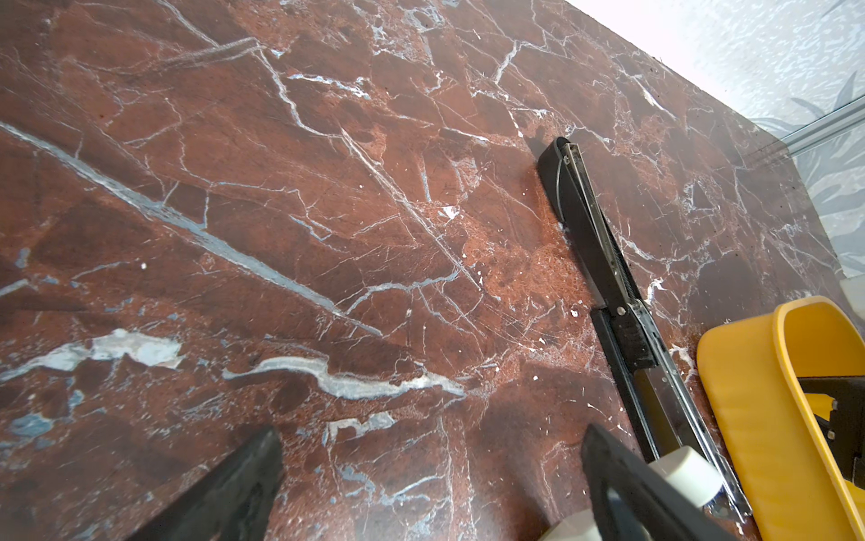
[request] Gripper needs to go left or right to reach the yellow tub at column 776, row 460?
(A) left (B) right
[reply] B
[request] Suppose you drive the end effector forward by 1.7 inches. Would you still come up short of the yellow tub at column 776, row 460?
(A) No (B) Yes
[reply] B
